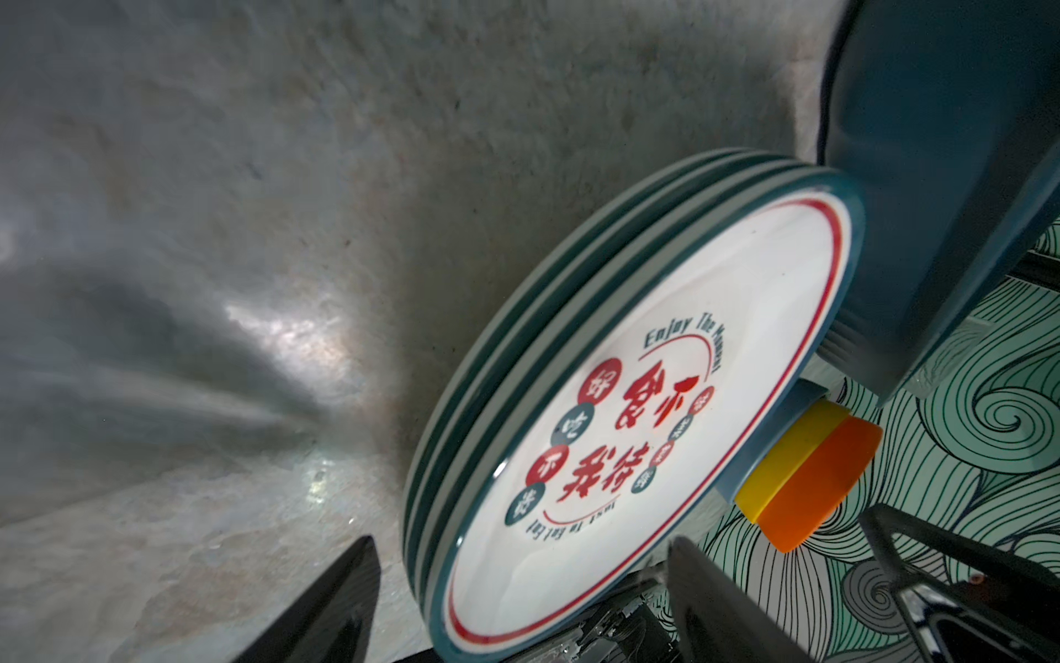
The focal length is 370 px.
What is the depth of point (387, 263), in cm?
8.5
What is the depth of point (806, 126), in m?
0.156
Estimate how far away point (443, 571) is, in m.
0.087
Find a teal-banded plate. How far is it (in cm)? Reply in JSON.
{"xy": [594, 417], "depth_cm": 12.8}
